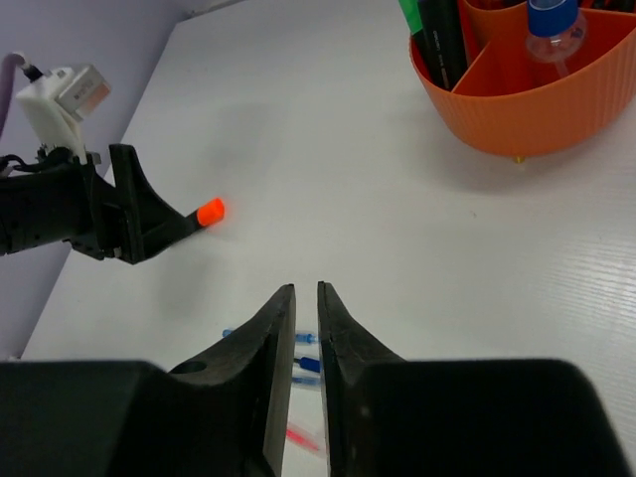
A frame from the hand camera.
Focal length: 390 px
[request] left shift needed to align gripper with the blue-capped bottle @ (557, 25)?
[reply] no
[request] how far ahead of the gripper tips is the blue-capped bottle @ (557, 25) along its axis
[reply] Around 14.0 cm forward.
